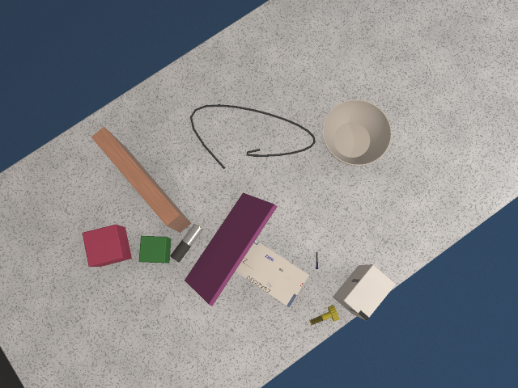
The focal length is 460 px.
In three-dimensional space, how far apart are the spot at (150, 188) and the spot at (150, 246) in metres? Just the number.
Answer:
0.108
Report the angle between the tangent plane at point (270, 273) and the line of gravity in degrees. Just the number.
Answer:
90
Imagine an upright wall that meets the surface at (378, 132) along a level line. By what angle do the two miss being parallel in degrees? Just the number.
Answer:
33
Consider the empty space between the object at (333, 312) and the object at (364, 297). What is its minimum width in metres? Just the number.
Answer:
0.009
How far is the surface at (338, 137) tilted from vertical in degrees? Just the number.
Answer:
89
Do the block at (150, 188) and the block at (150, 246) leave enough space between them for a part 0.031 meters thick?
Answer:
No.
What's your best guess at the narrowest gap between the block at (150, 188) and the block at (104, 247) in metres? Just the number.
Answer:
0.062
